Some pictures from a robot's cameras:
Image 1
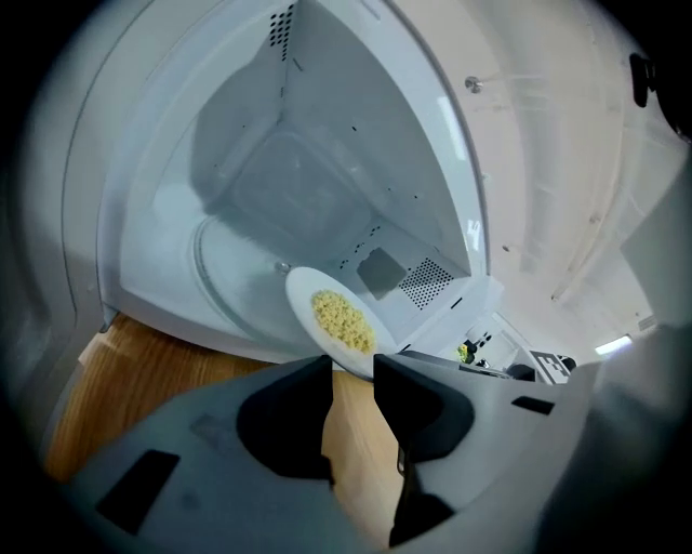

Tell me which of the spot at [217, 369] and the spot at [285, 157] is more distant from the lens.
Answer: The spot at [285, 157], I'd say.
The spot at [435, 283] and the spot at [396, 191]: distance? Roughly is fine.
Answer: I get 0.15 m.
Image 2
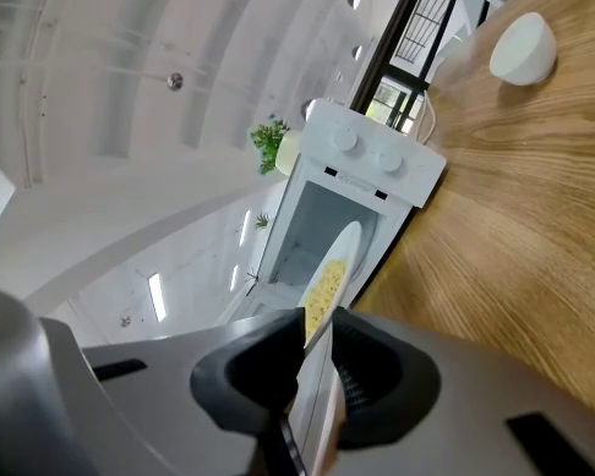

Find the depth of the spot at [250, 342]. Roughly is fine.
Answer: The camera is 0.07 m from the spot at [250, 342].
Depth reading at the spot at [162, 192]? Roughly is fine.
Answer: 1.72 m or so.
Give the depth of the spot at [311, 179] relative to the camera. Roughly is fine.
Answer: Depth: 0.33 m.
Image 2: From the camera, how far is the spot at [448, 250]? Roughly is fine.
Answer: About 0.19 m from the camera.
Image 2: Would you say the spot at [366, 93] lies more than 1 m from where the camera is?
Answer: No.
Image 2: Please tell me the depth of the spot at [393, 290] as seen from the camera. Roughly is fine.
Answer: Its depth is about 0.30 m.
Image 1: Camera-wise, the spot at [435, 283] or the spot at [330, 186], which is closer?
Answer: The spot at [435, 283] is in front.
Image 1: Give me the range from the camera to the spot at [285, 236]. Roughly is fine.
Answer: The depth is 0.33 m.
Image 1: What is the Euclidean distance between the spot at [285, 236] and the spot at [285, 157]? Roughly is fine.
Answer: roughly 0.15 m
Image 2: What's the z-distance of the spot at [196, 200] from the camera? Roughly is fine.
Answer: About 1.86 m.
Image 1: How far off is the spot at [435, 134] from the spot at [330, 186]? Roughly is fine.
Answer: Close to 0.27 m.
